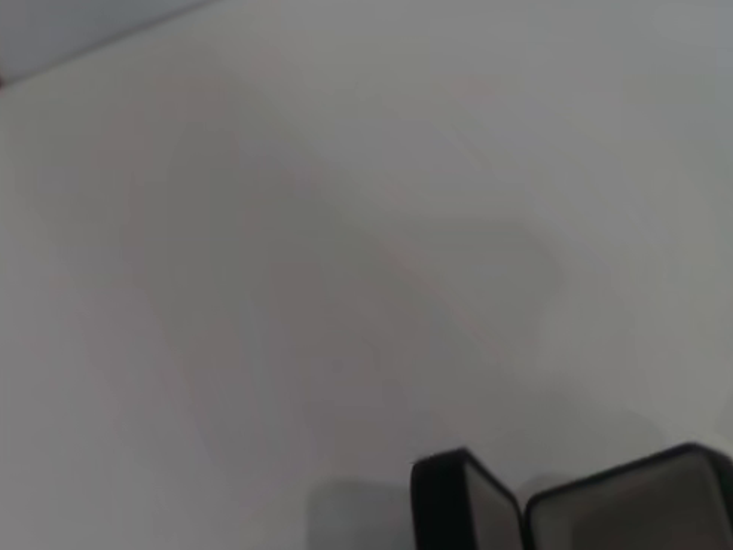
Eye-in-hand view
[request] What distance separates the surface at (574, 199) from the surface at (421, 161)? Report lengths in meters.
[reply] 0.062 meters
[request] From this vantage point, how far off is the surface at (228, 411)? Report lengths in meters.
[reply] 0.295 meters
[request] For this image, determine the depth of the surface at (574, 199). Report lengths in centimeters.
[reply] 36.3 centimeters
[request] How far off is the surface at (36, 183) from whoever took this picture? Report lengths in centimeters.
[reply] 32.5 centimeters
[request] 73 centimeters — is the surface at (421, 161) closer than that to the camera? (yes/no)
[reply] yes
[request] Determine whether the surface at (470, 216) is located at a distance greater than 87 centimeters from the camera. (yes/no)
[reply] no
